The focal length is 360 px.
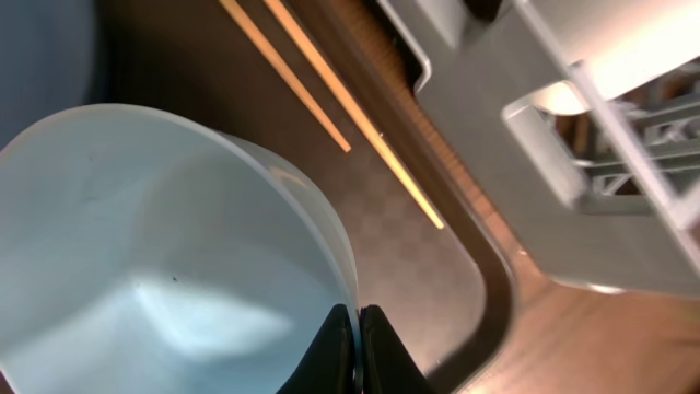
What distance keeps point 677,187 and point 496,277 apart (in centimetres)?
10.5

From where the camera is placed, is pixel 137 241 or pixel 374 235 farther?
pixel 374 235

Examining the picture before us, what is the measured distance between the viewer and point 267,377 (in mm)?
137

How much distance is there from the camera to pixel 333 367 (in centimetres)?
6.3

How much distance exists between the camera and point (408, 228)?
214 millimetres

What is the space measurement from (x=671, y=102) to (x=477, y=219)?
0.516 feet

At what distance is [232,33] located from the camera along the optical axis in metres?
0.199

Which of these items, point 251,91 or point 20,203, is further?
point 251,91

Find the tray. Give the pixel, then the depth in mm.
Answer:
(416,263), 214 mm

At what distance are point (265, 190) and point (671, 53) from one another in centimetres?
15.9

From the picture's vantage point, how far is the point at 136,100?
19.0cm

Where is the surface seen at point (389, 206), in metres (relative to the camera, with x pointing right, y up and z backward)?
(0.022, -0.005, -0.212)

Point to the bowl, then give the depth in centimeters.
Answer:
(164, 241), 13.2 centimeters

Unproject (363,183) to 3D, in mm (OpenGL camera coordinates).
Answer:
(6, 8, -210)

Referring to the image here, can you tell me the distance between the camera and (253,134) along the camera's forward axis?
0.656ft

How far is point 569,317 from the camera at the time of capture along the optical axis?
23.5 cm

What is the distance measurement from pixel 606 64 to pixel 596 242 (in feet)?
0.272

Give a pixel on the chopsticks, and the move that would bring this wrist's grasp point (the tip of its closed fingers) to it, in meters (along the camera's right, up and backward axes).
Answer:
(287, 74), offset (-0.036, 0.103, -0.106)

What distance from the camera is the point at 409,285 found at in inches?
8.40

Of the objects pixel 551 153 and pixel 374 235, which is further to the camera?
pixel 374 235
